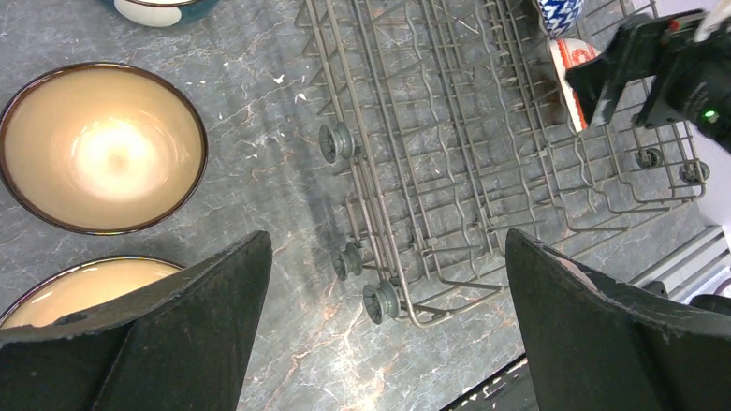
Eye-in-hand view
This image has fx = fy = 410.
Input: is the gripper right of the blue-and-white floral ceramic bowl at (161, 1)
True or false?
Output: true
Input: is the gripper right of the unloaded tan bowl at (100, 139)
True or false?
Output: true
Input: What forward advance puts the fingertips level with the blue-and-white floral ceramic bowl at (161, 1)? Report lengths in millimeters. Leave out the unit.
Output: 196
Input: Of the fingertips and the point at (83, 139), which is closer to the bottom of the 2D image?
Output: the fingertips
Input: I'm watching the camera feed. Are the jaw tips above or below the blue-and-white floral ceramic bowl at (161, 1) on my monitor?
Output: below
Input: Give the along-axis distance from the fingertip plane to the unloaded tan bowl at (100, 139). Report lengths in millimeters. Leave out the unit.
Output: 132
